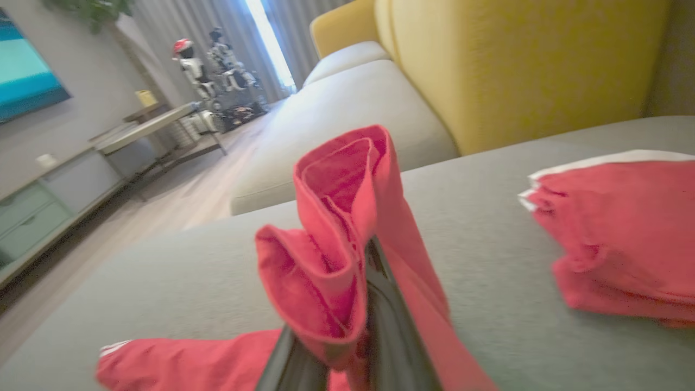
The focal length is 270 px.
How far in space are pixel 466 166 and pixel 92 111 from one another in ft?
10.702

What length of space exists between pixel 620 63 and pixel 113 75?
372.5 centimetres

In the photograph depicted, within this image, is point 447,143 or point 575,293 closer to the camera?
point 575,293

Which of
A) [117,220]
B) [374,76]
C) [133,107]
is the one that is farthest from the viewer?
[133,107]

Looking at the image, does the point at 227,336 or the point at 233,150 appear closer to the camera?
the point at 227,336

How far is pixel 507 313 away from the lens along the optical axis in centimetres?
18.7

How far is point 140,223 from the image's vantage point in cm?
172.9

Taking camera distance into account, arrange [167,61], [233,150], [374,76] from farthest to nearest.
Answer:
[167,61] > [233,150] > [374,76]

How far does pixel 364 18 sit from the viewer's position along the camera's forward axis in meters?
2.279

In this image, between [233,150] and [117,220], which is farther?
[233,150]

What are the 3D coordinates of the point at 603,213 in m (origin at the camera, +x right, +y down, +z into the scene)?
(0.171, -0.002, 0.174)

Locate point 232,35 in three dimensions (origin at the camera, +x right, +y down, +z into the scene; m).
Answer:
(-1.399, -2.195, 3.172)

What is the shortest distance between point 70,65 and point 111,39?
0.667 m

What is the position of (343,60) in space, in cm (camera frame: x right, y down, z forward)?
(-2.7, -104.2, 176.2)

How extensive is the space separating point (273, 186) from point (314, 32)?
2.507 meters

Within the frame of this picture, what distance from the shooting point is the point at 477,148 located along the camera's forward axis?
523 mm

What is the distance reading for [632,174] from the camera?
203mm

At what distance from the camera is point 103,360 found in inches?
8.96

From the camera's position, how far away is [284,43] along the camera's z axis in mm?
3218

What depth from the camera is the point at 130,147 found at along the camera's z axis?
7.787 feet

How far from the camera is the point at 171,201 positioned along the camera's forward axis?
184.1 centimetres

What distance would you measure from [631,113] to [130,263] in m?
0.926

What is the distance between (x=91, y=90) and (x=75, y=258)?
170.5 cm
